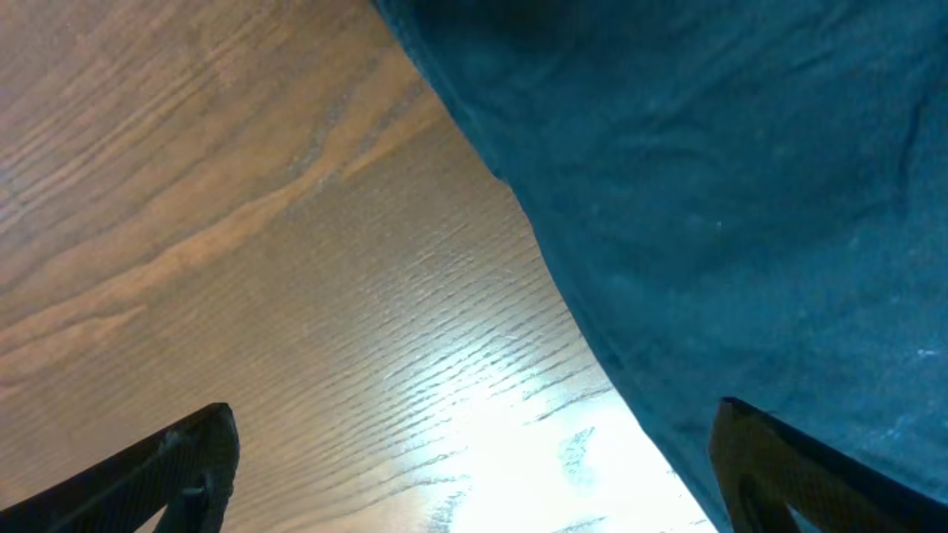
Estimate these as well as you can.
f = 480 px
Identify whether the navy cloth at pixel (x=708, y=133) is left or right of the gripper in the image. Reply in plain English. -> To reach the navy cloth at pixel (x=708, y=133), the hand has to go right.
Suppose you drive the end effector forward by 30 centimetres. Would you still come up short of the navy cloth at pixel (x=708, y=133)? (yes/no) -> No.
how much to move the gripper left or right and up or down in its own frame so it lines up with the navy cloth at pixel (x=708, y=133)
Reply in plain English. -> Aligning the claw with the navy cloth at pixel (x=708, y=133) in the end effector's frame takes 10.9 centimetres right and 3.5 centimetres up.
